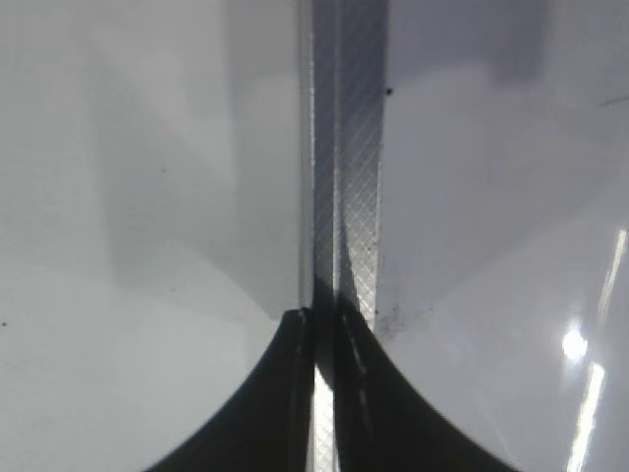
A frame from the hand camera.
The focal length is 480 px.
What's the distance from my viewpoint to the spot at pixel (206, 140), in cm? roughly 14.9 centimetres
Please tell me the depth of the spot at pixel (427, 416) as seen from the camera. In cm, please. roughly 7.6 centimetres
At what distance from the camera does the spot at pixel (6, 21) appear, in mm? roughly 131 millimetres
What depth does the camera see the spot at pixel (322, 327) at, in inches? roughly 4.9 inches
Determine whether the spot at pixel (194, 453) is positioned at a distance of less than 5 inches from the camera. yes
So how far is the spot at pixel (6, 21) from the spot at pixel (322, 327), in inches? roughly 4.6 inches
